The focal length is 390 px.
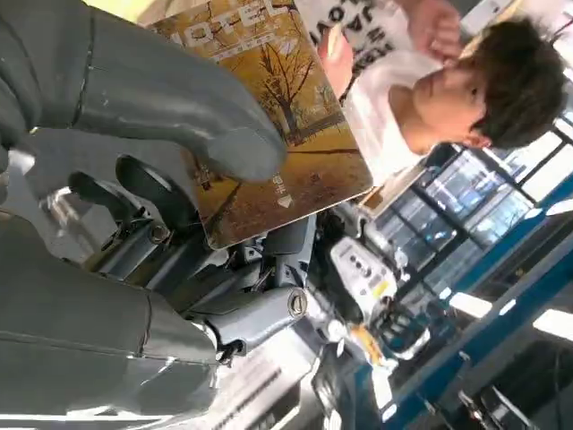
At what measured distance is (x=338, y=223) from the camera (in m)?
2.102

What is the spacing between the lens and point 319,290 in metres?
1.938

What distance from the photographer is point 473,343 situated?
374.0cm

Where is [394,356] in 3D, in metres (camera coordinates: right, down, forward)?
(0.526, 0.690, 1.902)

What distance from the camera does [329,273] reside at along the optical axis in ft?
6.371

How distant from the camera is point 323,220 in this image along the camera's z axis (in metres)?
2.104

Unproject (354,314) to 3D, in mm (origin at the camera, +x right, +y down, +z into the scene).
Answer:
(328, 481, 1874)

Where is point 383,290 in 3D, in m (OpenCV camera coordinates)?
(0.471, 0.369, 1.900)

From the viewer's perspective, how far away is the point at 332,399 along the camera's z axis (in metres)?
4.877

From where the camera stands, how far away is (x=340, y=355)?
5.419 m

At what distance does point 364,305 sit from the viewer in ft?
6.089

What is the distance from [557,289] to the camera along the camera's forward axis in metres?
3.753
